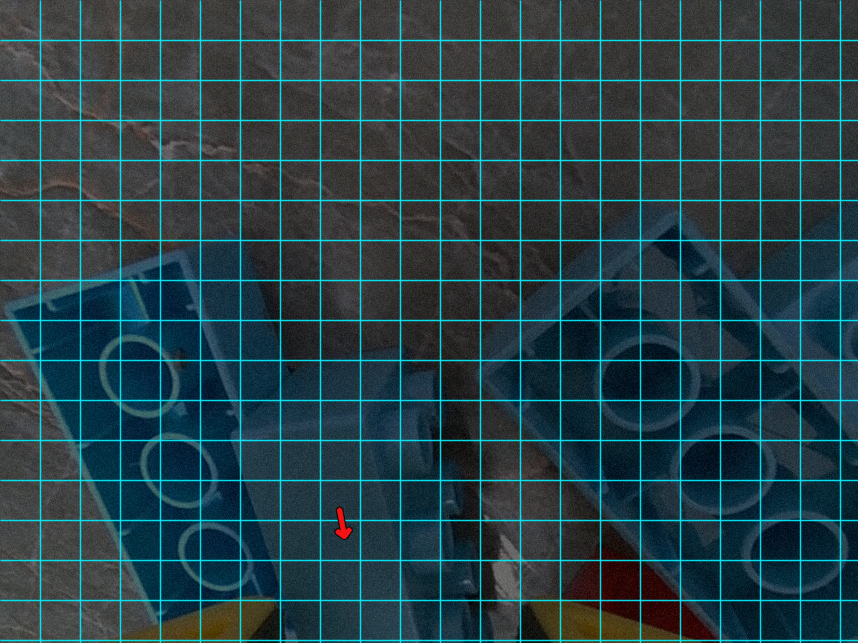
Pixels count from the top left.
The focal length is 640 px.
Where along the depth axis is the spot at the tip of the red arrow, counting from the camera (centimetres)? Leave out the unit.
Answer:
8.6
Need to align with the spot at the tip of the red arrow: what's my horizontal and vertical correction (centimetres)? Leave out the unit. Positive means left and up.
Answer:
[0.8, 1.7]
